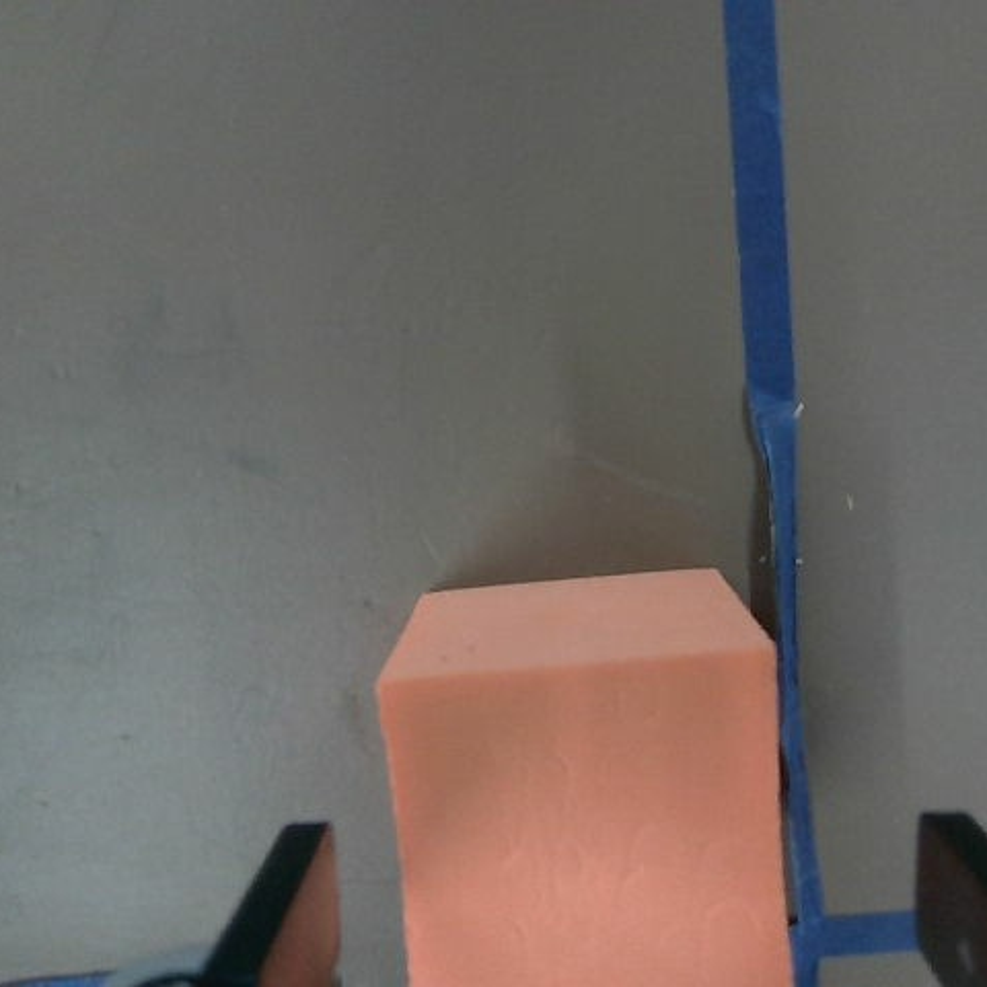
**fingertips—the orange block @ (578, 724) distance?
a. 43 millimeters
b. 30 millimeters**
b.

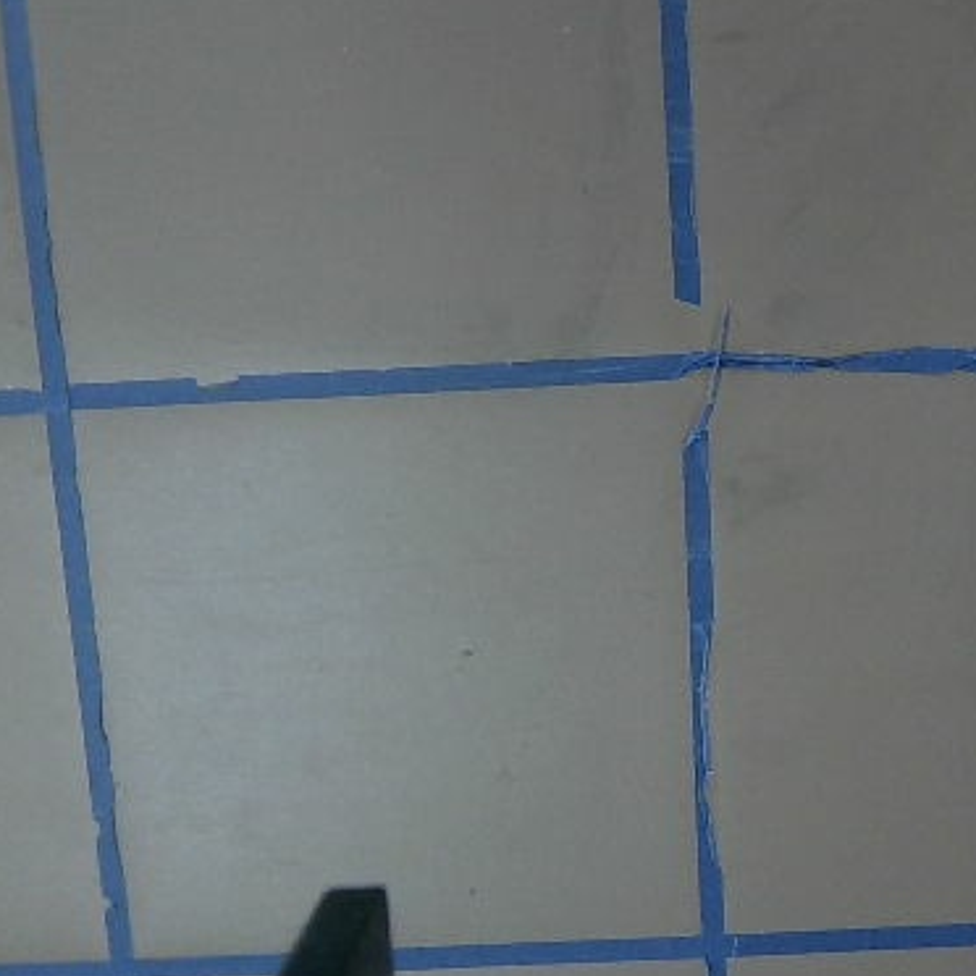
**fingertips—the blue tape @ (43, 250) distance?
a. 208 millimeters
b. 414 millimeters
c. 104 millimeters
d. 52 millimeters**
b.

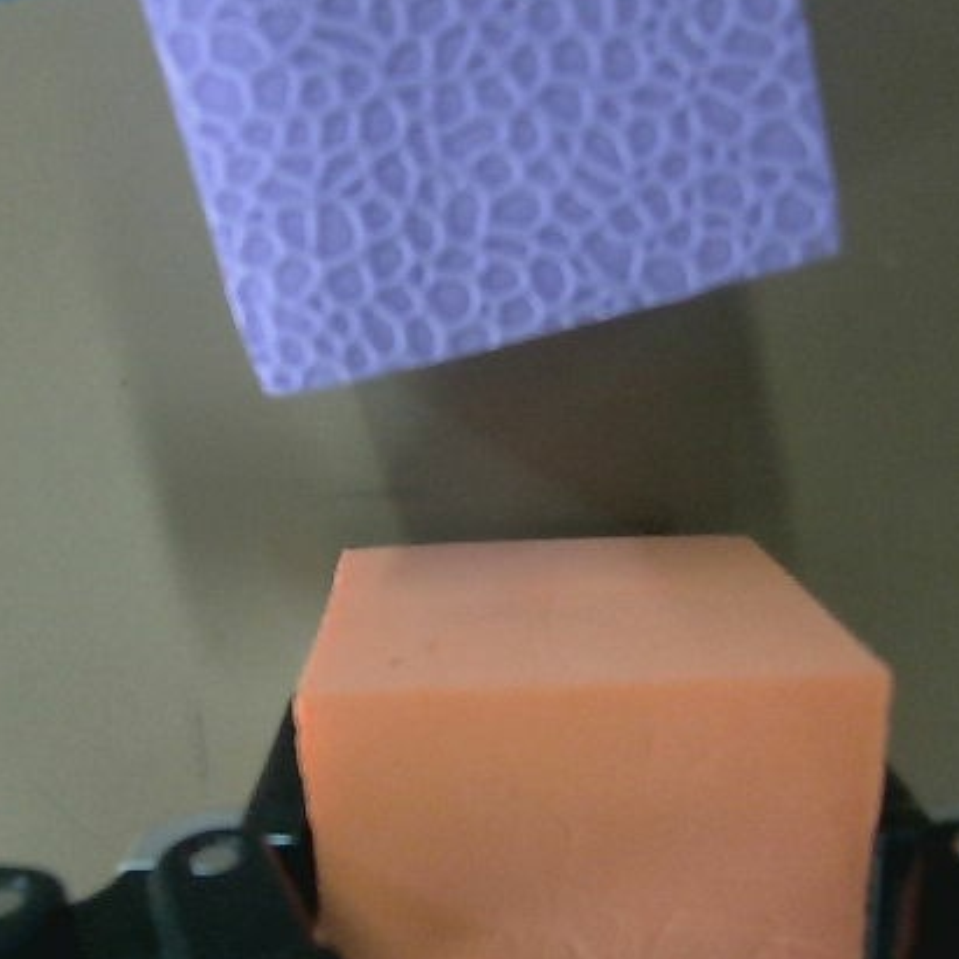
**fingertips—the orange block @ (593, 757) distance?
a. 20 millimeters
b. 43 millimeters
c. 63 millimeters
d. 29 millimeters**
b.

